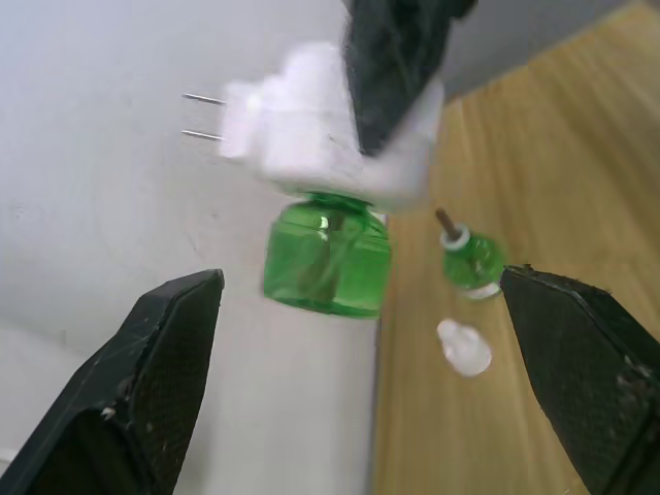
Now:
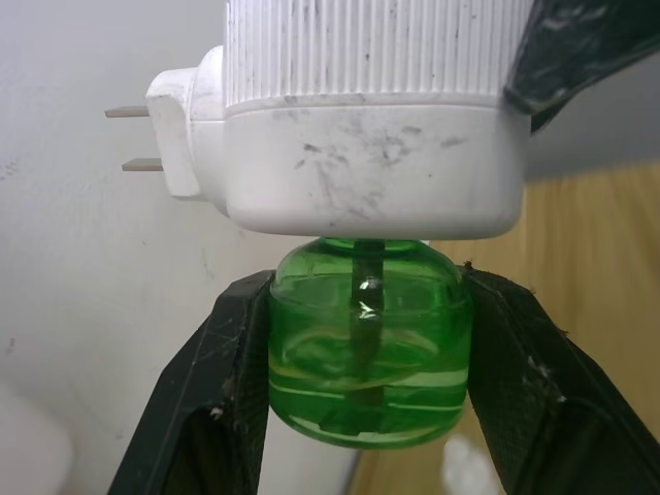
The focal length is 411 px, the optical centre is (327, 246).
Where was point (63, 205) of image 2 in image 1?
[70, 221]
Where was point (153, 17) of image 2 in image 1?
[88, 48]
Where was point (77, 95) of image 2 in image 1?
[51, 130]
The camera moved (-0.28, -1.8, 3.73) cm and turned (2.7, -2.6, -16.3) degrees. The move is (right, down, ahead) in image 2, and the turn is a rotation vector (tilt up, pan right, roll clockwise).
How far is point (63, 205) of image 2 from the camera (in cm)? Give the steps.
Same point in image 1: (70, 221)
Lens distortion: small
Corrected for the turn = (70, 221) rotated by (-2.7, 2.6, 16.3) degrees = (110, 174)
Parallax in x = 110 − 63 = 47 px
Pixels from centre = 110 − 327 = -217 px
Depth = (focal length × move right − pixels from centre × move ahead) ÷ parallax = (411 × (-0.28) − (-217) × 3.73) ÷ 47 = (-115.08 − (-809.41)) ÷ 47 = 694.33 ÷ 47 = 14.8 cm
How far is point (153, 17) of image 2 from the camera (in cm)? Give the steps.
Same point in image 1: (88, 48)
Lens distortion: small
Corrected for the turn = (88, 48) rotated by (-2.7, 2.6, 16.3) degrees = (176, 22)
Parallax in x = 176 − 153 = 23 px
Pixels from centre = 176 − 327 = -151 px
Depth = (focal length × move right − pixels from centre × move ahead) ÷ parallax = (411 × (-0.28) − (-151) × 3.73) ÷ 23 = (-115.08 − (-563.23)) ÷ 23 = 448.15 ÷ 23 = 19.5 cm
